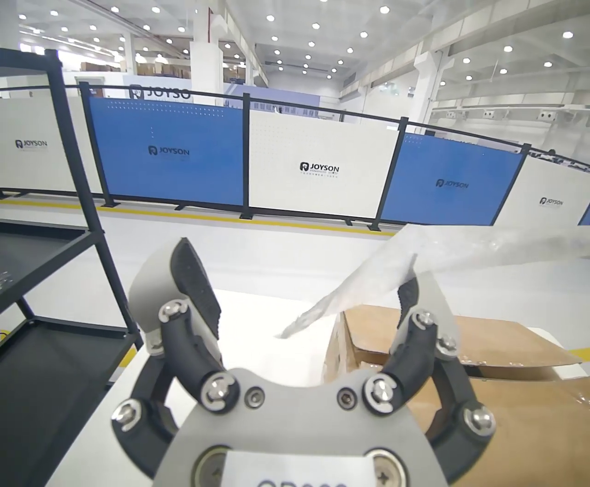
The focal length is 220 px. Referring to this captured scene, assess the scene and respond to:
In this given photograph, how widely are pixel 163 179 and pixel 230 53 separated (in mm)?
6233

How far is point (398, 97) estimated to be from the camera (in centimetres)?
666.7

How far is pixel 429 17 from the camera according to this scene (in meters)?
5.568

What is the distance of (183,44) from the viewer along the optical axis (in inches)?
205.07

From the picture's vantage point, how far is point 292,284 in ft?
5.158

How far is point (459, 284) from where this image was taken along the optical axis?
1818 mm

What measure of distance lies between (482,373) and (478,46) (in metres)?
8.993

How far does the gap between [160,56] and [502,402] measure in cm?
808.4

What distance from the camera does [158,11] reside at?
172.95 inches

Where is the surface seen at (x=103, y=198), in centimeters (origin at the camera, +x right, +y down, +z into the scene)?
(-213.6, -49.0, 227.5)

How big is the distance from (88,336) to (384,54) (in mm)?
9256

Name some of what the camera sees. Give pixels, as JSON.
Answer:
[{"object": "black metal rack", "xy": [47, 276]}, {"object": "white pillar", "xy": [208, 42]}]

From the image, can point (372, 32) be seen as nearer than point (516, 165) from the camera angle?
No

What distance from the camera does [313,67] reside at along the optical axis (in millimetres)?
6760

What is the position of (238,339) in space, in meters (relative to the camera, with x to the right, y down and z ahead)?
(-0.129, 0.200, 0.455)

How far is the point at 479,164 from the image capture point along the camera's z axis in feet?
7.596

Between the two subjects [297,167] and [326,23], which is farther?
[326,23]

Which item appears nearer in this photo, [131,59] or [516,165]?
[516,165]
